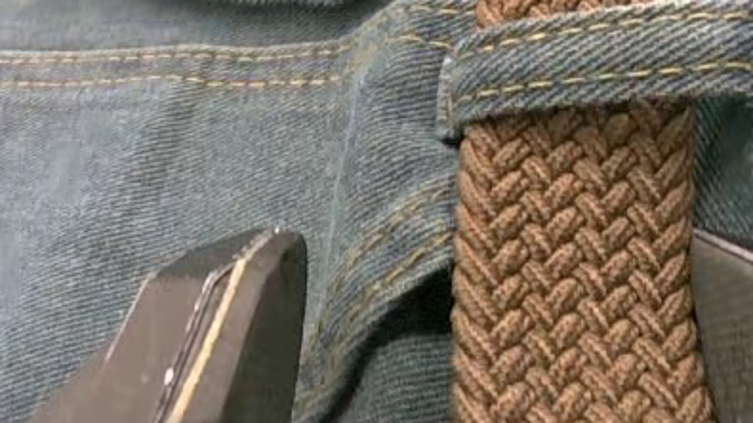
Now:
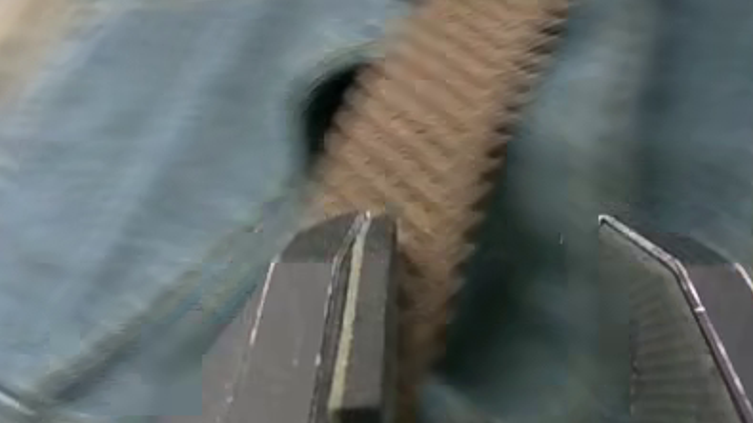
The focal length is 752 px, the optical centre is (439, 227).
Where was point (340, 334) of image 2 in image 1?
on the gripper
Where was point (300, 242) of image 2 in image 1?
on the gripper
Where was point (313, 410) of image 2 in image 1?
on the gripper
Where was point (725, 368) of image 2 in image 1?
on the gripper
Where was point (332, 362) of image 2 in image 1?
on the gripper
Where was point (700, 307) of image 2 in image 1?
on the gripper
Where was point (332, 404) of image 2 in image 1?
on the gripper
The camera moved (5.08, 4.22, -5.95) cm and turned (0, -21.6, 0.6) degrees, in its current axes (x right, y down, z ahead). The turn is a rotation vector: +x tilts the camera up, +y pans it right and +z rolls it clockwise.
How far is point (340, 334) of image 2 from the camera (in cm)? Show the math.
Same point in image 1: it moves with the camera, so can't triangulate
Estimated depth ≈ 6.9 cm
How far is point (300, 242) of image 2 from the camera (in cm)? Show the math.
Same point in image 1: it moves with the camera, so can't triangulate
Estimated depth ≈ 8.2 cm
